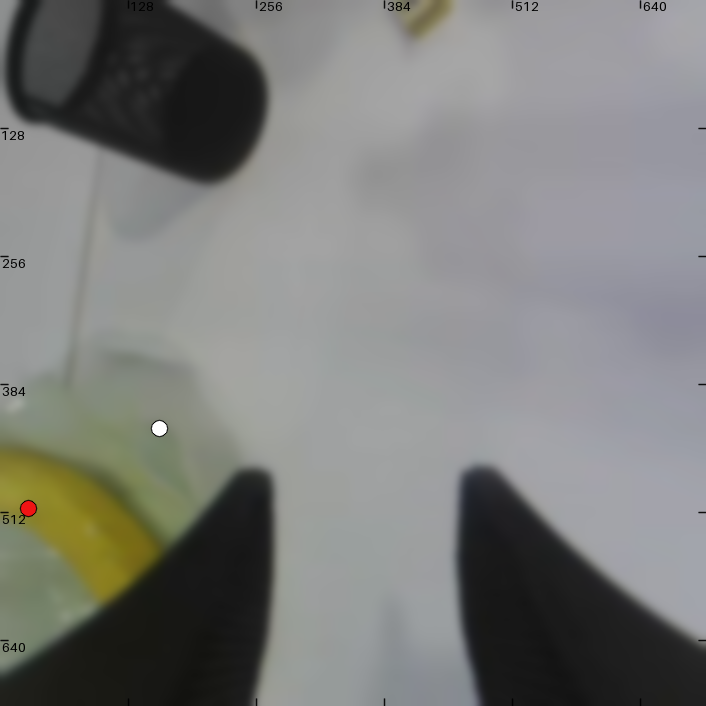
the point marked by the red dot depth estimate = 16.0 in.
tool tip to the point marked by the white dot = 12.5 in.
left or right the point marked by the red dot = Left.
